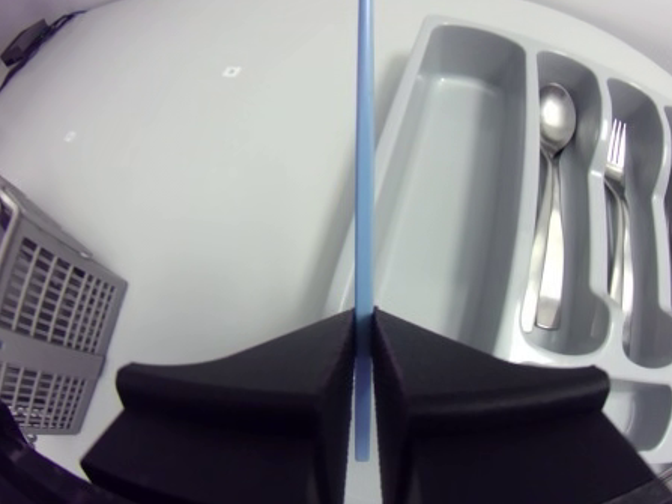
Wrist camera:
Query: What distance separates the spoon at (x=552, y=200) from the camera? Round it.
Result: 21 centimeters
Query: Tell me the distance between the spoon at (x=552, y=200) and pixel (x=208, y=119). Round it.
Result: 29 centimeters
Query: what's the real distance pixel (x=508, y=227) to the fork at (x=615, y=200)
Round it.
Result: 12 centimeters
Query: Between pixel (x=508, y=227) and the organizer at (x=465, y=154), what's closest to the camera?
Result: pixel (x=508, y=227)
